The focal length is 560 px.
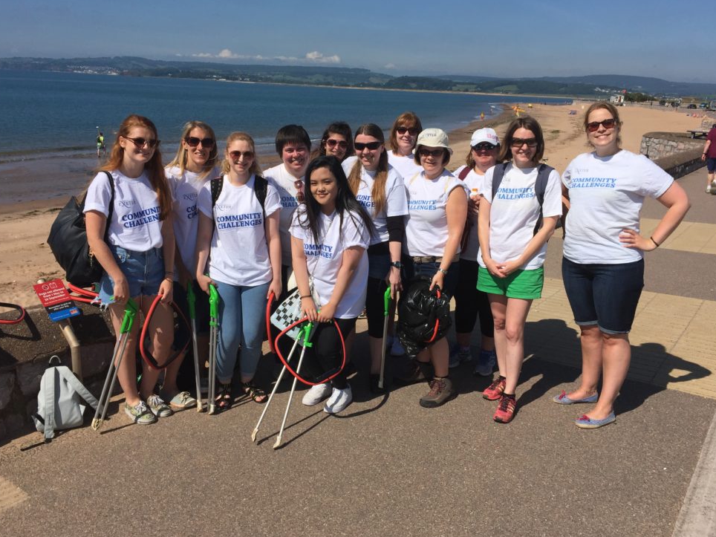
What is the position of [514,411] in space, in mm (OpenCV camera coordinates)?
(1093, 1002, 3934)

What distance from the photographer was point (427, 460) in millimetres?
3415

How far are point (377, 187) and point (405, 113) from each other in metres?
1.30

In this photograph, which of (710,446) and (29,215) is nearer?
(710,446)

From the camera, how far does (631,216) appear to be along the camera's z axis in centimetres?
354

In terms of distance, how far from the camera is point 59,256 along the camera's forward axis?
3607 mm

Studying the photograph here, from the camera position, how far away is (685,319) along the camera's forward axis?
5.83 meters

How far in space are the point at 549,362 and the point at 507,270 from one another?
59.2 inches

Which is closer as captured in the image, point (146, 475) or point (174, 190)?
point (146, 475)

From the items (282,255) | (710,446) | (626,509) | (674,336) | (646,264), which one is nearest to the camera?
(626,509)

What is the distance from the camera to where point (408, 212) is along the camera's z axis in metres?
4.12

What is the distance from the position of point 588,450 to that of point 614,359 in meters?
0.64

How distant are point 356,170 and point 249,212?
85 centimetres

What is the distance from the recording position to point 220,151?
1158 inches

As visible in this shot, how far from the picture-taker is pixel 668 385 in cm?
442

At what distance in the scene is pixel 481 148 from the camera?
14.2ft

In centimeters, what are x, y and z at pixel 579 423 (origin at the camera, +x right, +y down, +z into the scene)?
(149, 104, 378)

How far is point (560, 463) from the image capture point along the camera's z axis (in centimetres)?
338

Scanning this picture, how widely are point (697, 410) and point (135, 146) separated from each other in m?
4.23

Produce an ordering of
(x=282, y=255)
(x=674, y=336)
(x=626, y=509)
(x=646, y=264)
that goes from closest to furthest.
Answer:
(x=626, y=509) → (x=282, y=255) → (x=674, y=336) → (x=646, y=264)

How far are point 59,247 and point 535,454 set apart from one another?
326 centimetres

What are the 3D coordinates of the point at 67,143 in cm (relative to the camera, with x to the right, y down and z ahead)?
(-1676, -721, 3254)

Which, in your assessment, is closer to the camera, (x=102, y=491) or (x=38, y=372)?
(x=102, y=491)
